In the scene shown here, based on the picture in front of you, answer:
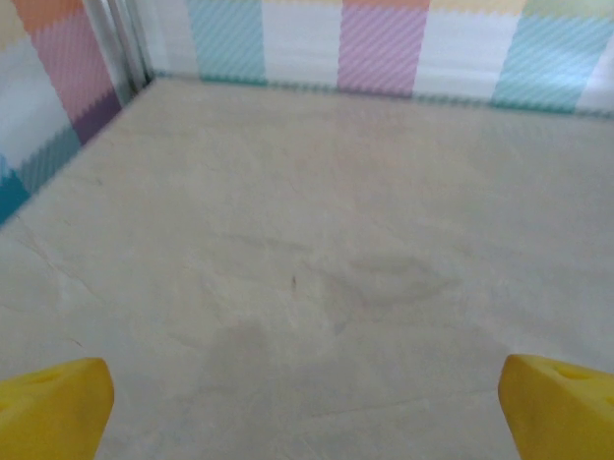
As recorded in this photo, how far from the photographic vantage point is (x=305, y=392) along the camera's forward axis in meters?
0.20

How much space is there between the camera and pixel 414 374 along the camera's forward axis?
20.4 centimetres

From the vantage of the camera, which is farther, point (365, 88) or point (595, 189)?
point (365, 88)

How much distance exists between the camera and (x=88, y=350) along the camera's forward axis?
213 millimetres

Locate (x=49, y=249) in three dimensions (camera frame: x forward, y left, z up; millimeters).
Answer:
(267, 181, -13)

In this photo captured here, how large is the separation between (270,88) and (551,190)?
301 mm

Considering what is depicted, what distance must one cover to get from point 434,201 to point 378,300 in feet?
0.35

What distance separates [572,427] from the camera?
7.1 cm

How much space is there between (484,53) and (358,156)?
0.623 feet

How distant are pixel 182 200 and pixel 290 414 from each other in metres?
0.19

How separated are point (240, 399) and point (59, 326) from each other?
0.12 m

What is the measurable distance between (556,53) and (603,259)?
0.24 metres

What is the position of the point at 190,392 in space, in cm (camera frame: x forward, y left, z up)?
(19.7, 6.0, -8.4)

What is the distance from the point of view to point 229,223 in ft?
0.94

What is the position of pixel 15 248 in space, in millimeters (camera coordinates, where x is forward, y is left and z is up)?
(268, 207, -13)

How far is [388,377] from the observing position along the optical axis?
20.3 cm

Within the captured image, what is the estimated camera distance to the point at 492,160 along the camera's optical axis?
1.124ft

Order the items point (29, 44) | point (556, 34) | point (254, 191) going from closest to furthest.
point (254, 191) → point (29, 44) → point (556, 34)

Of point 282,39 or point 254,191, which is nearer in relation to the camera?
point 254,191

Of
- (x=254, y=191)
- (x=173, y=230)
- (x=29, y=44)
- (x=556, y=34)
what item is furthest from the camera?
(x=556, y=34)

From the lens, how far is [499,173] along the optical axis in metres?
0.33

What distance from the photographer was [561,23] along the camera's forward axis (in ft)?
1.22

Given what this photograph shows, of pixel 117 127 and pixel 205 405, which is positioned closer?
pixel 205 405
